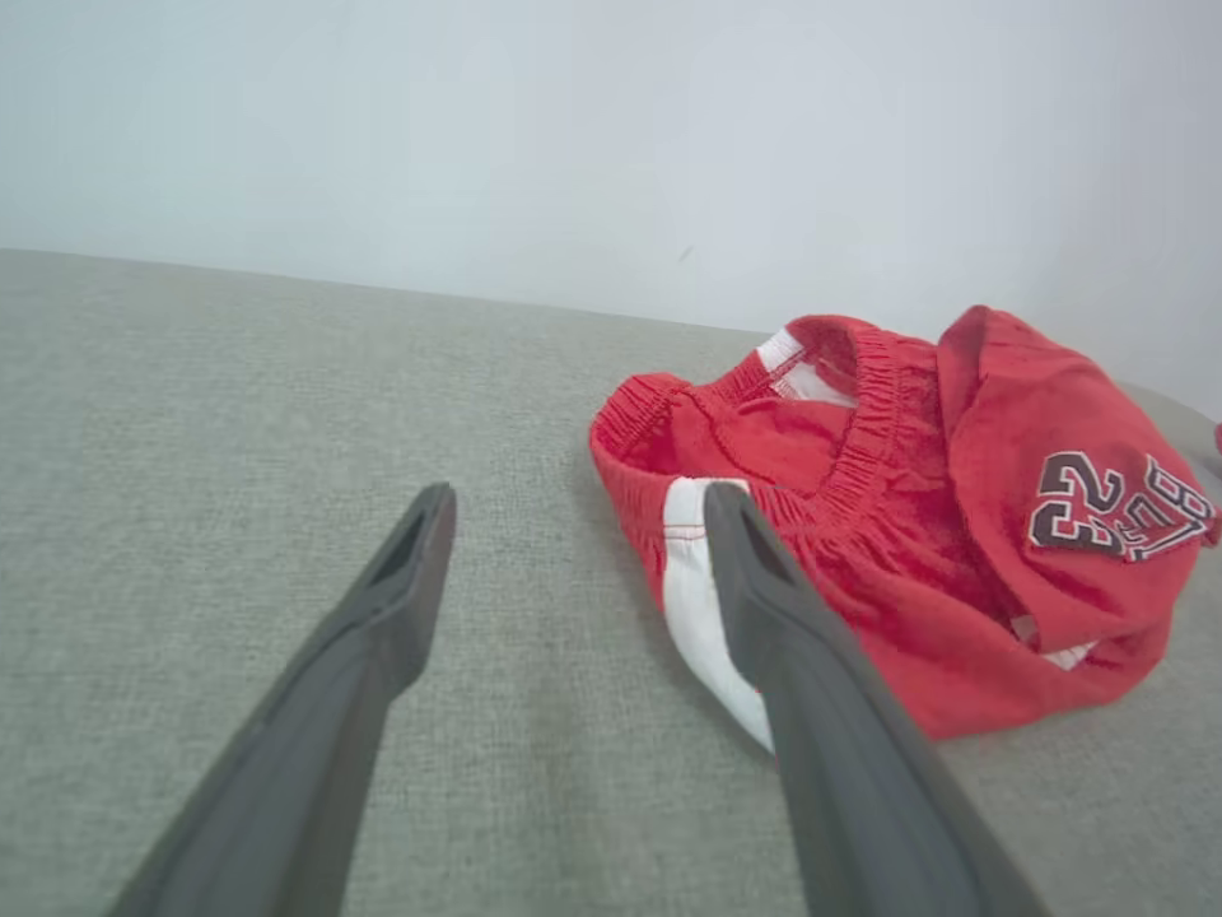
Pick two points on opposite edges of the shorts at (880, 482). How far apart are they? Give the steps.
Physical size ~ 18.5 cm
Opposite edges: (649, 374), (1172, 620)
Size in the image = sqrt((1172 - 649)**2 + (620 - 374)**2) = 578 px
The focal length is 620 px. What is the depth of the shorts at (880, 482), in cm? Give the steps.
Distance = focal length * physical size / size in the image = 620 * 18.5 / 578 = 19.8 cm
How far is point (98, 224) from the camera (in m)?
0.41
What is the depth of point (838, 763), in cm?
6.4
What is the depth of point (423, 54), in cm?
40.0
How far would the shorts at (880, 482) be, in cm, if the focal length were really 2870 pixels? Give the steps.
Distance = focal length * physical size / size in the image = 2870 * 18.5 / 578 = 91.9 cm
